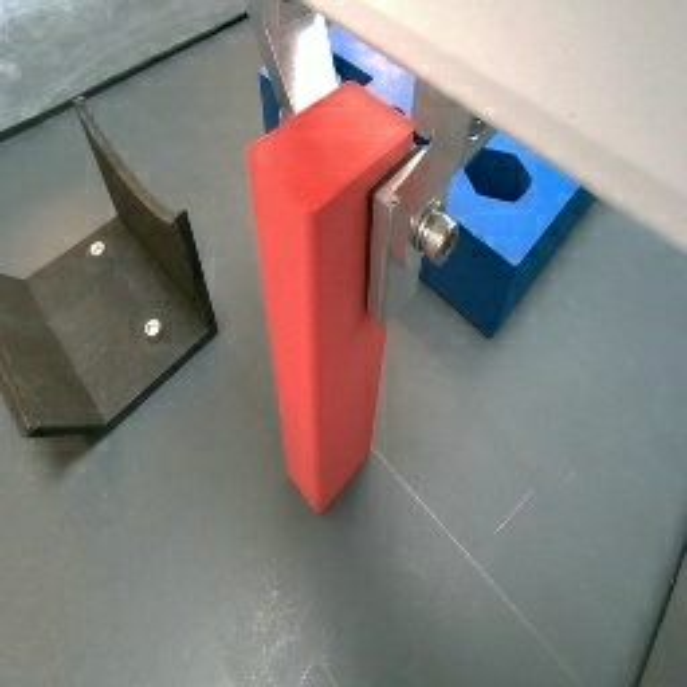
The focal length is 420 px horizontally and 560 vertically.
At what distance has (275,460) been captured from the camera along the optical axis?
231 mm

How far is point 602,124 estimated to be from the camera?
60mm

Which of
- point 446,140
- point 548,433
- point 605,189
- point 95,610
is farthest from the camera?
point 548,433

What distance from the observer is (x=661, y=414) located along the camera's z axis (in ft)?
0.80

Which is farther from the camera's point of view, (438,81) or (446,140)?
(446,140)

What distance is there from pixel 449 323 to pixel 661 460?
0.13 m

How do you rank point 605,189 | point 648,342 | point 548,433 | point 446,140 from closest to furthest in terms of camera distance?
point 605,189
point 446,140
point 548,433
point 648,342

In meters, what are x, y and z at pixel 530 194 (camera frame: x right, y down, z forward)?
(0.119, -0.069, 0.255)

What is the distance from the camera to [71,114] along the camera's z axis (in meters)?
0.39

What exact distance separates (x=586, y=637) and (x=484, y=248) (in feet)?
0.50

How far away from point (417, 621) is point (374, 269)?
0.439ft

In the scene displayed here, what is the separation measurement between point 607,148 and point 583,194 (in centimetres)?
26.4

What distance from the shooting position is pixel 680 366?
25.7 cm

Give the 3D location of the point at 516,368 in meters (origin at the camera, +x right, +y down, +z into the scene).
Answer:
(0.111, 0.012, 0.257)

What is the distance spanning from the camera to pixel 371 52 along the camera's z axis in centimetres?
33.7

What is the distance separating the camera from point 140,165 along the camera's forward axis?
0.35m

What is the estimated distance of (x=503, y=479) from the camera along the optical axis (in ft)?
0.74

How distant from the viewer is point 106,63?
406 millimetres

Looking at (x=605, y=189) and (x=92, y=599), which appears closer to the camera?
(x=605, y=189)

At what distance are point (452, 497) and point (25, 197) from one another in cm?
36.4

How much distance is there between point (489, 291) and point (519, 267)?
2.0 cm

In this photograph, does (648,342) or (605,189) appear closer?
(605,189)

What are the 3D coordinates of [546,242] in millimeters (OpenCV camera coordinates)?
(131, -47, 260)
